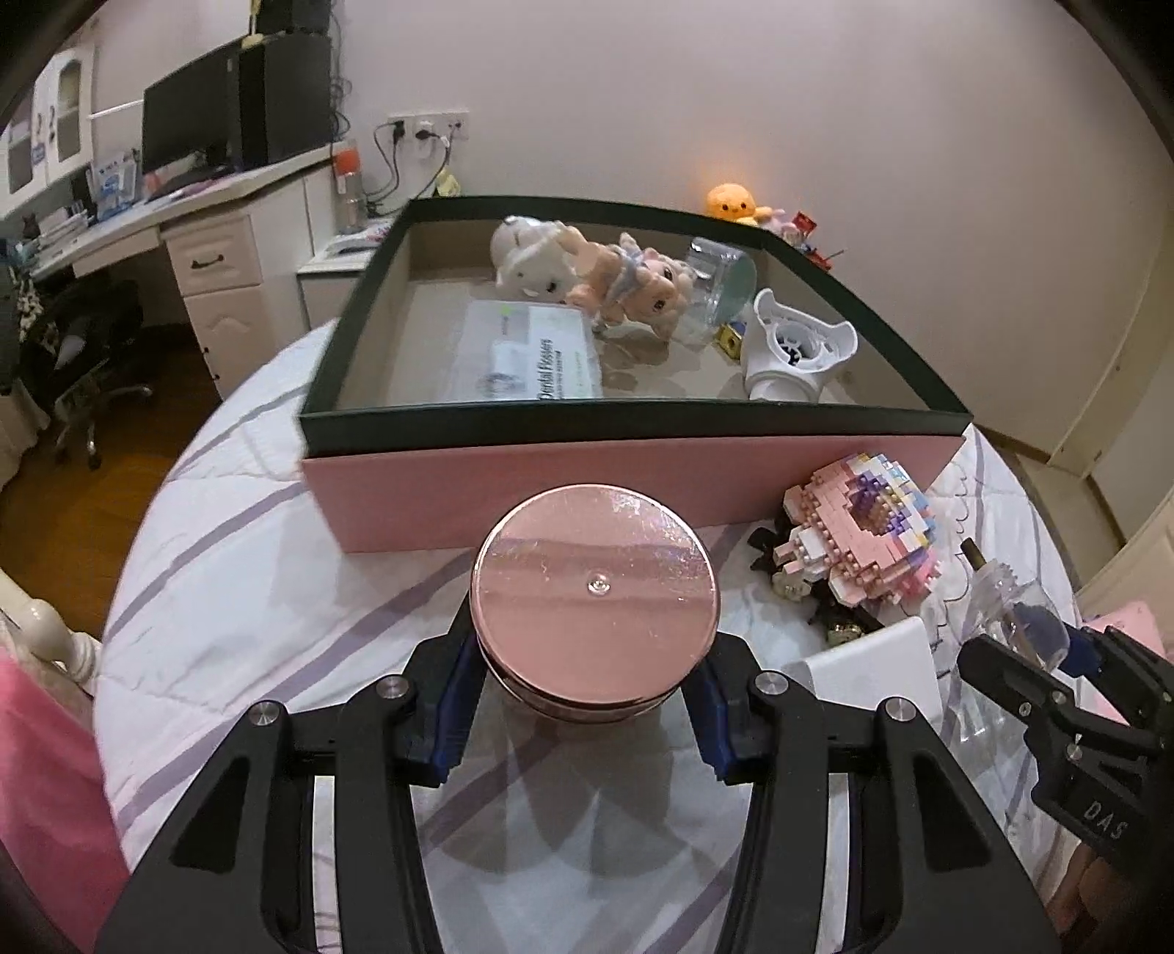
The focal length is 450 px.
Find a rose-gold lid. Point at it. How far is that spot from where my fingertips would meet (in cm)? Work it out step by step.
Where the fingertips would meet: at (575, 600), depth ≈ 13.1 cm
Rose-gold lid: at (593, 594), depth ≈ 8.1 cm
Forward = object depth - fingertip depth = 8.1 - 13.1 = -5.0 cm
Right of the fingertips ≈ 0.3 cm
Down from the fingertips ≈ -1.4 cm
Total distance = √(forward² + right² + down²) = √((-5.0)² + 0.3² + (-1.4)²) = 5.2 cm
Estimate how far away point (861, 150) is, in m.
0.889
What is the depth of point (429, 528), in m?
0.139
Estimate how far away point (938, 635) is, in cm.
14.2
